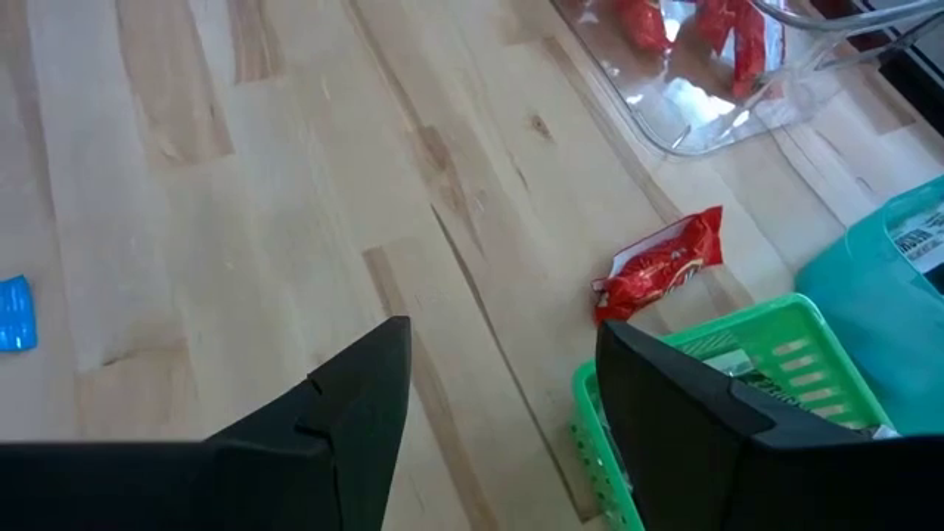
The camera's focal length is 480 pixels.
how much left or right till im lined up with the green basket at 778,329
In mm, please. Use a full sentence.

The left-right offset of the green basket at 778,329 with respect to the end effector is 122 mm right.

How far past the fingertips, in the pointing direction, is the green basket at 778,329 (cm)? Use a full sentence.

To be level with the green basket at 778,329, the gripper must still advance 8.8 cm.

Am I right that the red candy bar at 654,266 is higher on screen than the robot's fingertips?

Yes.

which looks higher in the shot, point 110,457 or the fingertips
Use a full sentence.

In the shot, the fingertips appear higher than point 110,457.

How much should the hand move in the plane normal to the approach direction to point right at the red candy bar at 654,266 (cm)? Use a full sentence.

Aligning the claw with the red candy bar at 654,266 in the gripper's own frame takes 8.1 cm right and 3.1 cm down.

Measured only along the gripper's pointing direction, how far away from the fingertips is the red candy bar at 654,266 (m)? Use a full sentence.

The approach depth from the fingertips to the red candy bar at 654,266 is about 0.130 m.

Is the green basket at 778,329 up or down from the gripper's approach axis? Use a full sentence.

In the gripper's frame, pointing straight at the green basket at 778,329 requires the gripper to move down.

